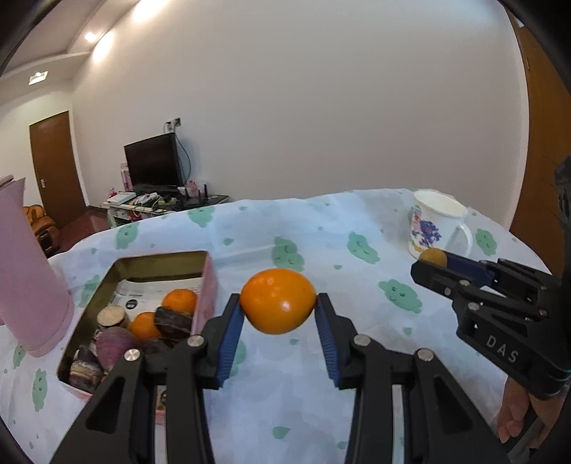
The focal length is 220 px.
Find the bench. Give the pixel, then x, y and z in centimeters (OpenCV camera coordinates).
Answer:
(303, 228), at (3.7, -2.4, 33.7)

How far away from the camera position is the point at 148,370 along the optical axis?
60 millimetres

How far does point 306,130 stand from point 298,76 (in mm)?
354

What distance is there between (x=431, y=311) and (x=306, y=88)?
50.52 inches

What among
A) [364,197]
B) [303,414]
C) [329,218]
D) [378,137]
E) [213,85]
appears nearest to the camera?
[303,414]

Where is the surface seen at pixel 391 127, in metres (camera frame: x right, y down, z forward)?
(0.626, -0.652, 0.978)

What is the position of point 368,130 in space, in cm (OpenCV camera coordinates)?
(50.2, -64.3, 103.6)

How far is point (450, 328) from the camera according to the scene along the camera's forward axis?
0.609 ft

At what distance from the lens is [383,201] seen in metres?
0.38

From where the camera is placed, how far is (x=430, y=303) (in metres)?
0.22

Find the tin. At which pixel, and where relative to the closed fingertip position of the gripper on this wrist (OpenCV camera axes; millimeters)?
[211,281], offset (-79, 9, 111)

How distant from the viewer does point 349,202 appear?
1.197ft

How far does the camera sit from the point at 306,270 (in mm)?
298

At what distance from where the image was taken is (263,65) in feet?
3.35

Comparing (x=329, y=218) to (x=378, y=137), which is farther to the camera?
(x=378, y=137)

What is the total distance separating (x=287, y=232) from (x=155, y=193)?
1.72 metres

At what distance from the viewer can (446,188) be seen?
1001mm

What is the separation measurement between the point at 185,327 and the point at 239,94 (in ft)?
4.83

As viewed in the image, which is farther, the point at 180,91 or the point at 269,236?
the point at 180,91
